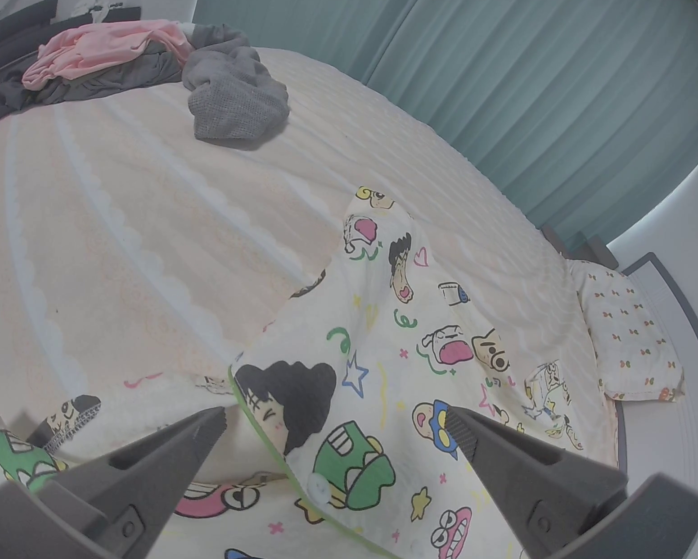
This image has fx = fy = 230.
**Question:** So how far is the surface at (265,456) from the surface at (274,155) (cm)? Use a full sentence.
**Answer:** In the real scene, the surface at (265,456) and the surface at (274,155) are separated by 28.0 centimetres, point to point.

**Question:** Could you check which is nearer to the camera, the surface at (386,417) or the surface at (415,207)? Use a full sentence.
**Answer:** Looking at the surface at (386,417) and the surface at (415,207), the camera sits closer to the surface at (386,417).

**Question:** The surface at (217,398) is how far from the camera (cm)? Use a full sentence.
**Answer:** The picture puts the surface at (217,398) at a depth of 8.9 centimetres.

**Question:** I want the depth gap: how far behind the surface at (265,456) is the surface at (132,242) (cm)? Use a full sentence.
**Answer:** The extra depth of the surface at (132,242) over the surface at (265,456) is 3.6 centimetres.

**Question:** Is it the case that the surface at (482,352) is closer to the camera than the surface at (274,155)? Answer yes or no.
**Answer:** yes

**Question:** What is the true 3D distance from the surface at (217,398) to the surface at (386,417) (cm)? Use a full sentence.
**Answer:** The surface at (386,417) lies at a distance from the surface at (217,398) of about 10.2 centimetres.

